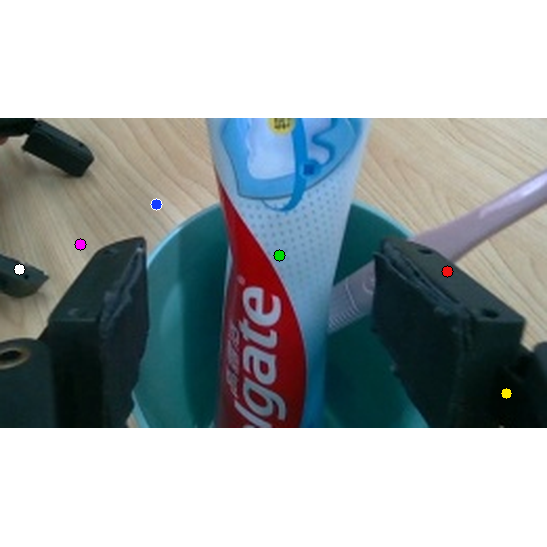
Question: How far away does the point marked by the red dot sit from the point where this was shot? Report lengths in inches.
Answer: 3.3

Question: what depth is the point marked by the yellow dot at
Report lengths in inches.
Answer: 2.9

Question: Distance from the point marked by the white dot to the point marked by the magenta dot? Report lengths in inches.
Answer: 1.8

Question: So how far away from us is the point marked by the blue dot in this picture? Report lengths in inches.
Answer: 10.7

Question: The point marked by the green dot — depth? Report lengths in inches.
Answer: 4.2

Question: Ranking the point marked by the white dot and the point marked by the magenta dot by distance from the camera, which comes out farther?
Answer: point marked by the magenta dot

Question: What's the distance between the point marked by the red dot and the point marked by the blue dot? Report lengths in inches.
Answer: 8.5

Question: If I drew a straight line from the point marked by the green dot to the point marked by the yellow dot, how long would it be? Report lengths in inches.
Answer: 2.0

